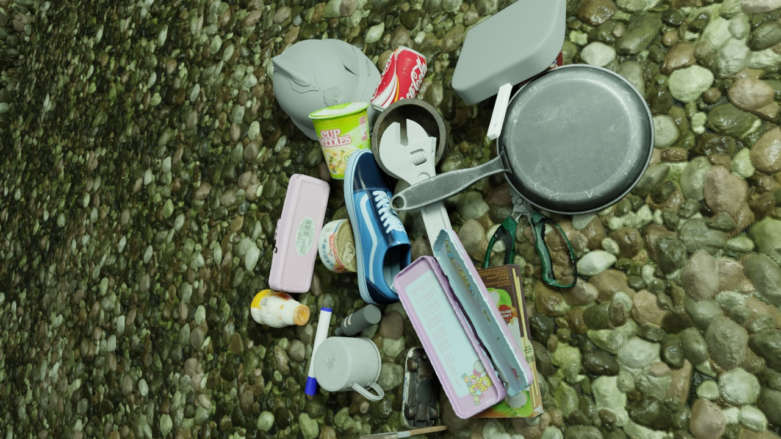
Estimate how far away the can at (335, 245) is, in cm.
88.8
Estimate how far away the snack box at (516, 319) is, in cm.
72.7
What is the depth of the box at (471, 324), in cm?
70.7
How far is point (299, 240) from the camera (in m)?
0.938
